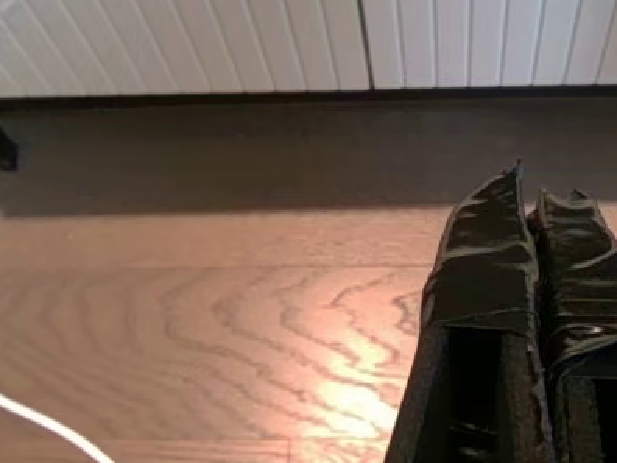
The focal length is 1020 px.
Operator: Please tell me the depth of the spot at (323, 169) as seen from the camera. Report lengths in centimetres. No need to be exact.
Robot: Around 81cm
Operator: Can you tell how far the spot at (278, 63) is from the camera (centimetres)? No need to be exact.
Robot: Around 66cm
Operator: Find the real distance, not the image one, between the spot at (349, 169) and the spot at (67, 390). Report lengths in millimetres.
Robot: Around 268mm
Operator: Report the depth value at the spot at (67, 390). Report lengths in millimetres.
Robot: Around 771mm
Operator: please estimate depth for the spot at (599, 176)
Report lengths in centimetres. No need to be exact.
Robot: Around 78cm
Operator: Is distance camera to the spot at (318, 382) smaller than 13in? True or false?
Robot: False
